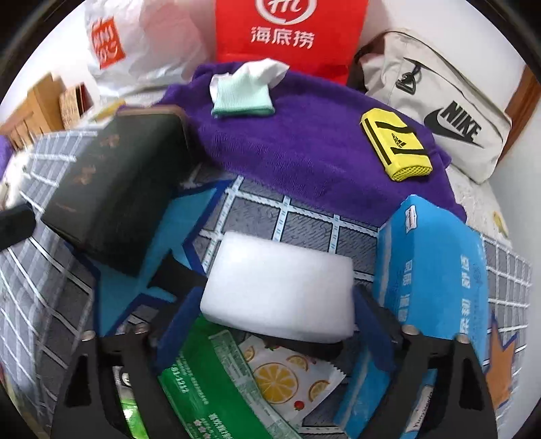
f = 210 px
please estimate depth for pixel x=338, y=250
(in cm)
15.2 cm.

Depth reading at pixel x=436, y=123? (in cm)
21.7 cm.

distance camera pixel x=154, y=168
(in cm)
11.6 cm.

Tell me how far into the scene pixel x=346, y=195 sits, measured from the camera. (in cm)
14.7 cm.

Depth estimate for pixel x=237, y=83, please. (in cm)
19.8 cm.

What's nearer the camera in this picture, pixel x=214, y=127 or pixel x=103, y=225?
Pixel x=103, y=225.

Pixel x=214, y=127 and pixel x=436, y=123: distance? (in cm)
31.7 cm.

